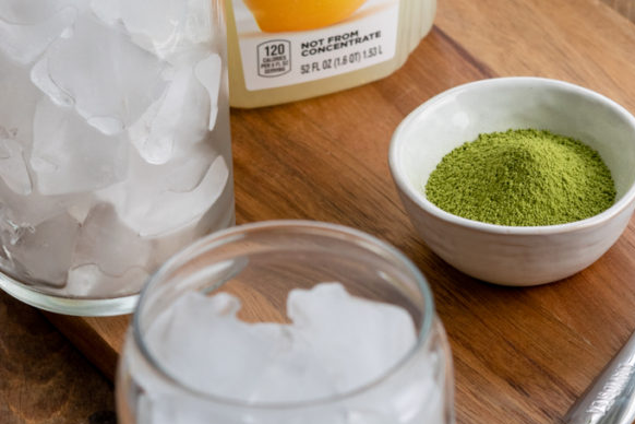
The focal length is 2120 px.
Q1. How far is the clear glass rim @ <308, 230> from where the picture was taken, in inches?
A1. 18.5 inches

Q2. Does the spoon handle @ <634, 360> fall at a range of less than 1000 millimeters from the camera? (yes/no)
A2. yes

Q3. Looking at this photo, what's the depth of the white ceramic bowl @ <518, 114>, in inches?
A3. 25.1 inches

